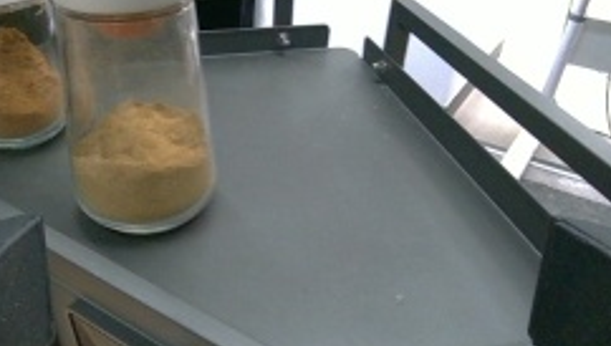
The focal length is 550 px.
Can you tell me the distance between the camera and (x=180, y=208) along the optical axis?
22.2 cm

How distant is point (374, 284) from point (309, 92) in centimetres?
15.8

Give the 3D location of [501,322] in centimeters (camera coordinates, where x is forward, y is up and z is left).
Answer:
(20.3, -5.4, -7.0)

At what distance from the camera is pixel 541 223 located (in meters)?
0.234

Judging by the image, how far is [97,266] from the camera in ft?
0.583

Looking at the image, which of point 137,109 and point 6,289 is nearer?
point 6,289

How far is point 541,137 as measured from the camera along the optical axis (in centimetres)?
23.1

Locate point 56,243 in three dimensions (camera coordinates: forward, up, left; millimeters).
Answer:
(185, -25, 88)

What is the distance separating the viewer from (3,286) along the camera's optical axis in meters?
0.074

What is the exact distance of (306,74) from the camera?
1.185ft

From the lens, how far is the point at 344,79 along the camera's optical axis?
35.7 centimetres

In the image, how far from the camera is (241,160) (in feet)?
0.899

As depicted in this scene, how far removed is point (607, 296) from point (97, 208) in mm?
183

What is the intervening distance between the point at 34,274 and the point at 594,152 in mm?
190

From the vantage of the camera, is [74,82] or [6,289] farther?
[74,82]

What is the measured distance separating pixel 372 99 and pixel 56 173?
18.3 centimetres

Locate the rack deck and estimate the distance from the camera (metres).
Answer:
(390, 258), 0.224 metres

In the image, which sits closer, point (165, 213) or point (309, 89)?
point (165, 213)
